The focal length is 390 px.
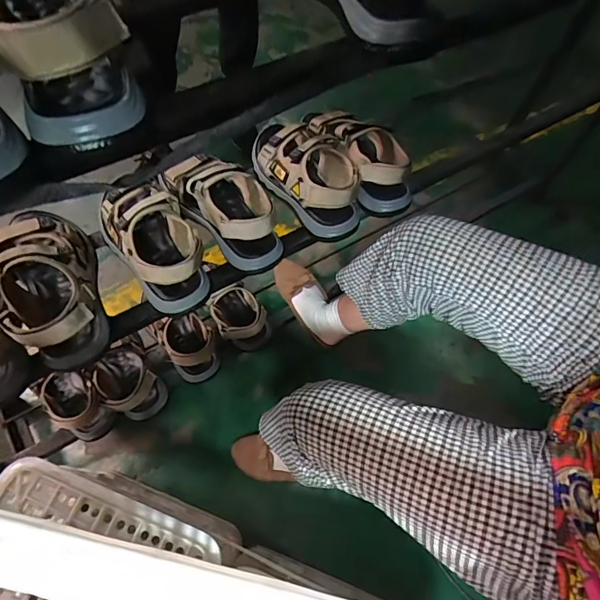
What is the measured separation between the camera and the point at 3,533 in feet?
0.666

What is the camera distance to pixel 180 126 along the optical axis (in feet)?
1.228

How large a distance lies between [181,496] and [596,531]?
73.9cm

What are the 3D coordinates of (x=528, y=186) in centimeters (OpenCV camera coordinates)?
(69.2, -34.4, 119.2)

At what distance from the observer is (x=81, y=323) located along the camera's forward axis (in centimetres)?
50.4

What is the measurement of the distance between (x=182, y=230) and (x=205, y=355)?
12.20 inches

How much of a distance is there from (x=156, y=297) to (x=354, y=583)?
63.2cm

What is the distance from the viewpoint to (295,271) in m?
0.927

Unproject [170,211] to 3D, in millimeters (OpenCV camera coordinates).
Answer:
(-189, -129, 573)

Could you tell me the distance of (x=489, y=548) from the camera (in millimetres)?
364

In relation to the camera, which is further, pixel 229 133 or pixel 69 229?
pixel 69 229

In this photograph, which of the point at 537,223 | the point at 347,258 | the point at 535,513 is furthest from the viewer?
the point at 537,223

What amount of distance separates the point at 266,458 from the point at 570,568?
0.585 meters

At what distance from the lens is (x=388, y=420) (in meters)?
0.419

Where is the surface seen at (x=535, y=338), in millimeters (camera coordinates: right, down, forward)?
(279, 45, 468)

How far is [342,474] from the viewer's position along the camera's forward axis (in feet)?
1.405

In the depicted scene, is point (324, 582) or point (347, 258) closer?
point (324, 582)

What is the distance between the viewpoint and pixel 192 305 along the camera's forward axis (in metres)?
0.580

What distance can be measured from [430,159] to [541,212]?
1.499 ft

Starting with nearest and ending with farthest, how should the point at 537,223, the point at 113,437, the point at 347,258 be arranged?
1. the point at 113,437
2. the point at 347,258
3. the point at 537,223

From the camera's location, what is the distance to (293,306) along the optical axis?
91.2 cm

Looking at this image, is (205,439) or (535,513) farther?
(205,439)

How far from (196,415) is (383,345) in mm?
497
